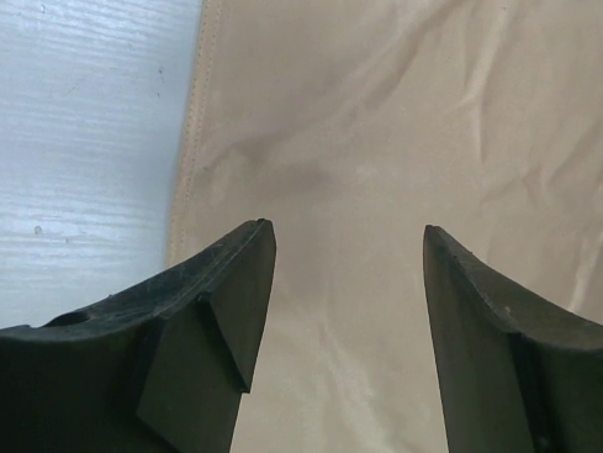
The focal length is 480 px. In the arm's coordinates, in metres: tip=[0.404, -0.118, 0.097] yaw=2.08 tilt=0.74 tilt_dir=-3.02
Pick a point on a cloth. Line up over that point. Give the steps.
Cloth: at (506, 62)
Where the gripper would land: (295, 174)
Error right in the image ≈ 0.112 m
Error up in the image ≈ 0.052 m
Image right, in the arm's axes = (cos(yaw), sin(yaw)) = (cos(2.08), sin(2.08)) = (-0.487, 0.873)
Image up, in the arm's axes = (-sin(yaw), cos(yaw)) = (-0.873, -0.487)
Move = error right · image right + error up · image up = 0.112 · (-0.487, 0.873) + 0.052 · (-0.873, -0.487) = (-0.100, 0.072) m
New position = tip + move = (0.404, -0.118) + (-0.100, 0.072) = (0.304, -0.046) m
Distance to move = √((-0.100)² + 0.072²) = 0.123 m
Lined up before the move (within 0.02 m)? 0.123 ≥ 0.02, so no
